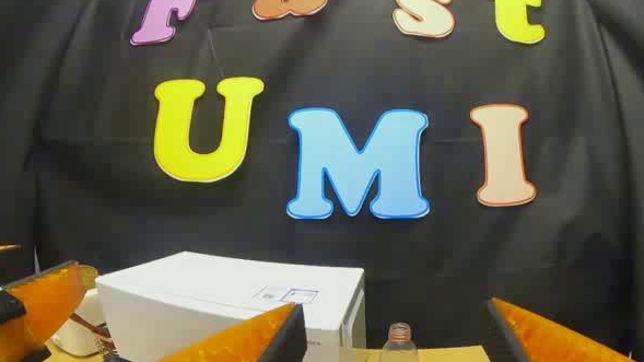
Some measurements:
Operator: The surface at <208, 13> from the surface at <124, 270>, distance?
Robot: about 36.4 in
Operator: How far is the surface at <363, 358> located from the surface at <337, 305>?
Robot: about 10.5 in
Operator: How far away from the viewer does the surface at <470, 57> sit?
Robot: about 34.1 in
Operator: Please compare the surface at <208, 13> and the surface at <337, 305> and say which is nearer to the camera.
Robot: the surface at <337, 305>
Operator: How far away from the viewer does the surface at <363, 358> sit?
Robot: about 24.7 in
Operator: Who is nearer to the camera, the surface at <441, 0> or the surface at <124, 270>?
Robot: the surface at <124, 270>
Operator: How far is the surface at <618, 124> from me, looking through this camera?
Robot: about 27.0 in
